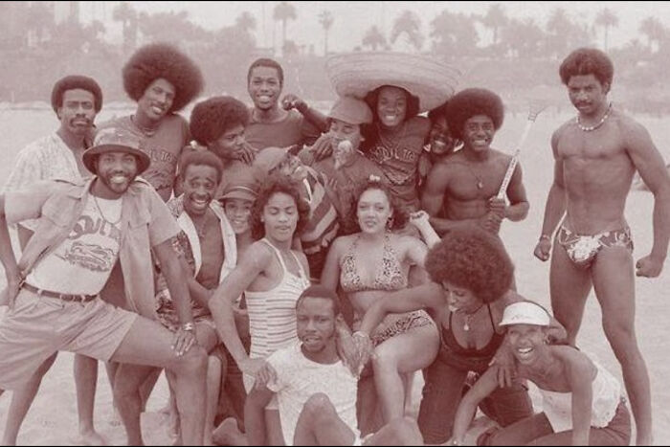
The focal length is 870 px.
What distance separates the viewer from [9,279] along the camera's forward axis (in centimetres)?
418

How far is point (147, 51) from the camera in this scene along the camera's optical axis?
5.52 meters

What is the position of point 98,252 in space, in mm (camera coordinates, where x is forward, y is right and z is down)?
(4113, -1124, 136)

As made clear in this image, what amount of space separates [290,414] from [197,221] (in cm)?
125

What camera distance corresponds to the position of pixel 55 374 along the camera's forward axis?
6.41 metres

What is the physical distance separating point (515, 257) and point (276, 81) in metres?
7.63

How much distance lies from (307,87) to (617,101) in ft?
73.1

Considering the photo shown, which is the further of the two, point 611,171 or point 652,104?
point 652,104

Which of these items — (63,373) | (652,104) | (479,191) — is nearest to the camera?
(479,191)

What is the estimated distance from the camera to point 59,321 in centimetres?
406

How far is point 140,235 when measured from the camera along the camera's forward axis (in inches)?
165

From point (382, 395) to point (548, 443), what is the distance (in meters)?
0.81

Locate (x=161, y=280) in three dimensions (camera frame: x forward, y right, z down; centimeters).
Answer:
(468, -94, 31)

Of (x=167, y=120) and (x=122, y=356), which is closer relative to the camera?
(x=122, y=356)

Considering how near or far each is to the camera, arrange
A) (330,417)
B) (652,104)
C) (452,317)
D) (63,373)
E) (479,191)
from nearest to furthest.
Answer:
(330,417) < (452,317) < (479,191) < (63,373) < (652,104)

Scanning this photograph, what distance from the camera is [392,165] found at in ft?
17.0

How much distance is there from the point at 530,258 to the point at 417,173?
24.6ft

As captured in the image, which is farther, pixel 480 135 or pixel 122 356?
pixel 480 135

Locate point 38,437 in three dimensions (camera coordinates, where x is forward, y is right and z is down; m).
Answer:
(4.90, -1.67, 1.21)

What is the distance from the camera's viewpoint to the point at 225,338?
4.12 metres

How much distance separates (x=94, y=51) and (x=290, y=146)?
64854 mm

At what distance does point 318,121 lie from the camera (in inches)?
221

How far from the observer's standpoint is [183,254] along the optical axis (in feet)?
15.2
